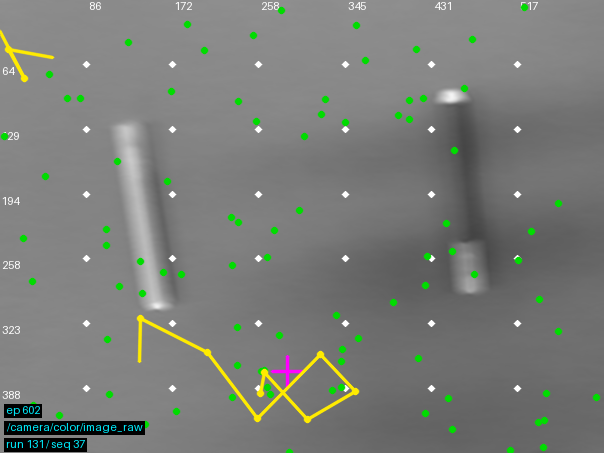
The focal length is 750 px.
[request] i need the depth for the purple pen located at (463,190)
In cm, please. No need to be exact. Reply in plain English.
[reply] The distance between the lens and the purple pen located at (463,190) is 46cm.
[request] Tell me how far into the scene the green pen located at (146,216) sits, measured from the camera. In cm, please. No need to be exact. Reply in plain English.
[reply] The camera is separated from the green pen located at (146,216) by 52cm.
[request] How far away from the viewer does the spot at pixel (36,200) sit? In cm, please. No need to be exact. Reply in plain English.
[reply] Looking through the camera, the spot at pixel (36,200) is about 54cm away.
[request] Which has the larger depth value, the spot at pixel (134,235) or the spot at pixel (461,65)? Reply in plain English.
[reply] Between the spot at pixel (134,235) and the spot at pixel (461,65), the one lying at greater depth is the spot at pixel (134,235).
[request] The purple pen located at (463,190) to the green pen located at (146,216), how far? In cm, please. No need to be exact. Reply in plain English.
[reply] The real-world distance between the purple pen located at (463,190) and the green pen located at (146,216) is approximately 21cm.
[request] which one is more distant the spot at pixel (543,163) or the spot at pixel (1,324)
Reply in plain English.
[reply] Ranking the spot at pixel (543,163) and the spot at pixel (1,324) by depth, the farther comes out as the spot at pixel (1,324).
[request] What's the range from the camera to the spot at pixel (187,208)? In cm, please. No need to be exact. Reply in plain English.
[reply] The image puts the spot at pixel (187,208) at a depth of 52cm.
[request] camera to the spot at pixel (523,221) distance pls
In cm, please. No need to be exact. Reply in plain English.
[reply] The image puts the spot at pixel (523,221) at a depth of 47cm.
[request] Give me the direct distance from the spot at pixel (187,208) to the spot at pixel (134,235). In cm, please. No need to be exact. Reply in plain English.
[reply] The Euclidean distance from the spot at pixel (187,208) to the spot at pixel (134,235) measures 4cm.
